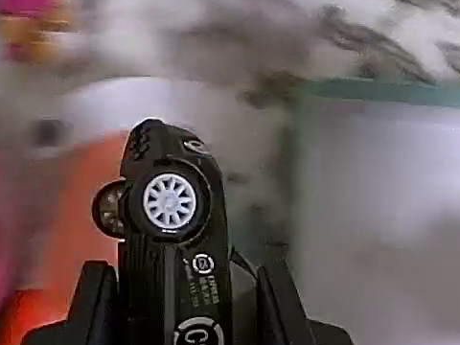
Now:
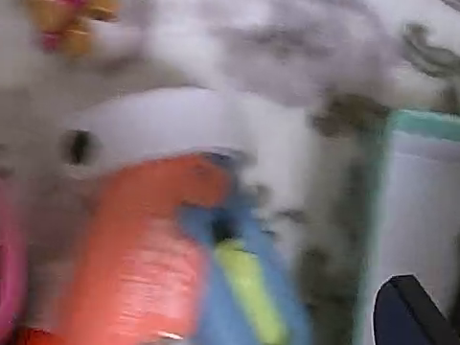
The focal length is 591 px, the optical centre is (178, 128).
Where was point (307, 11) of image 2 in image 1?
[234, 6]
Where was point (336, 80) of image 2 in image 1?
[263, 61]
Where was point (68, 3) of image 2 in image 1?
[29, 19]
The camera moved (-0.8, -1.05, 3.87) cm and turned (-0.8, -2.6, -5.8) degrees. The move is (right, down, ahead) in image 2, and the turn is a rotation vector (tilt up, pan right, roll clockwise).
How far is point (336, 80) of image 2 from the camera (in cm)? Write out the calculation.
Same point in image 1: (263, 61)
Lens distortion: too large to triangulate
Estimated depth ≈ 21.8 cm
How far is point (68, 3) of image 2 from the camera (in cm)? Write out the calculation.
Same point in image 1: (29, 19)
Lens distortion: too large to triangulate
Estimated depth ≈ 19.6 cm
